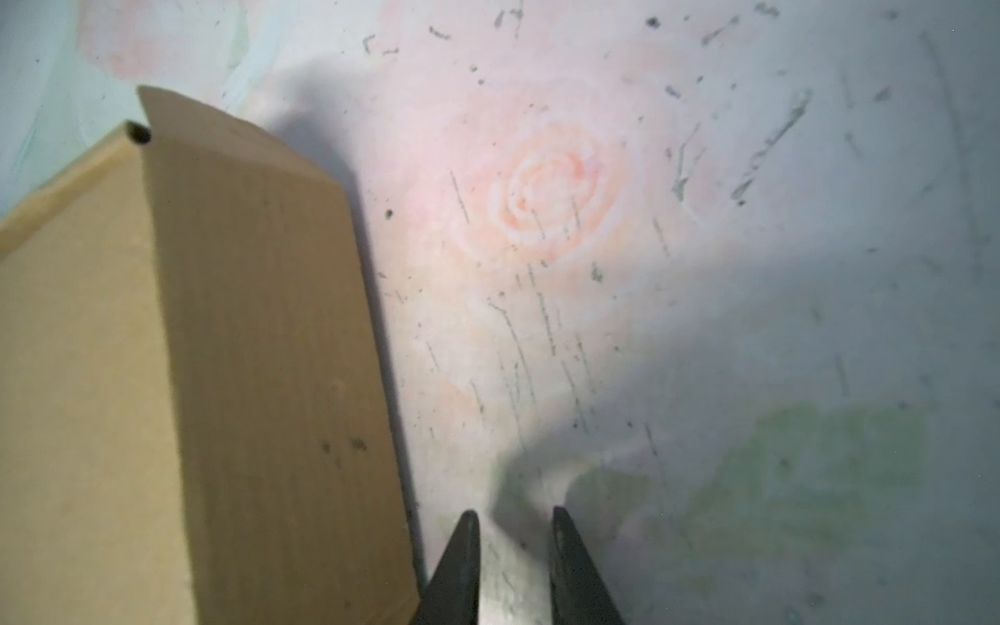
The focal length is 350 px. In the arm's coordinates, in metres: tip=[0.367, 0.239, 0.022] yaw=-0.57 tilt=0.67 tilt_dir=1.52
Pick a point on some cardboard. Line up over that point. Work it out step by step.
Cardboard: at (203, 493)
Where the gripper would land: (515, 517)
Offset right in the picture ≈ -0.052 m
Offset up in the picture ≈ 0.016 m
Picture right, in the arm's axes = (cos(yaw), sin(yaw)) = (cos(-0.57), sin(-0.57)) = (0.842, -0.540)
Picture up, in the arm's axes = (-sin(yaw), cos(yaw)) = (0.540, 0.842)
Move = offset right × picture right + offset up × picture up = -0.052 × (0.842, -0.540) + 0.016 × (0.540, 0.842) = (-0.035, 0.042) m
Target = tip + move = (0.367, 0.239) + (-0.035, 0.042) = (0.332, 0.281) m
Length of the move = √((-0.035)² + 0.042²) = 0.055 m
Already lined up (within 0.02 m)? 0.055 ≥ 0.02, so no
